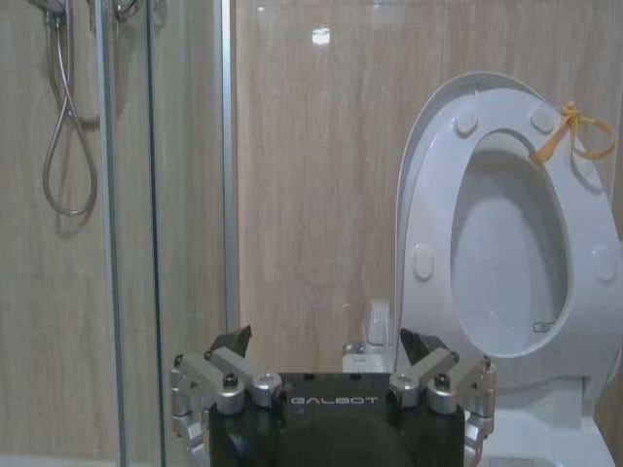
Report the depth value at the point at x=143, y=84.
53.0 centimetres

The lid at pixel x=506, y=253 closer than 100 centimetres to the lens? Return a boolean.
true

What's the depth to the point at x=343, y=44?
88.1 centimetres

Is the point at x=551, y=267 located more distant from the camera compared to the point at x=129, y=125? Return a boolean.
true

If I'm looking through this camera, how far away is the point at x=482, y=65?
83.3 centimetres

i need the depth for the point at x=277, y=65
89.8 centimetres

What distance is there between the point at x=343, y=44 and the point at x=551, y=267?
65.0 centimetres

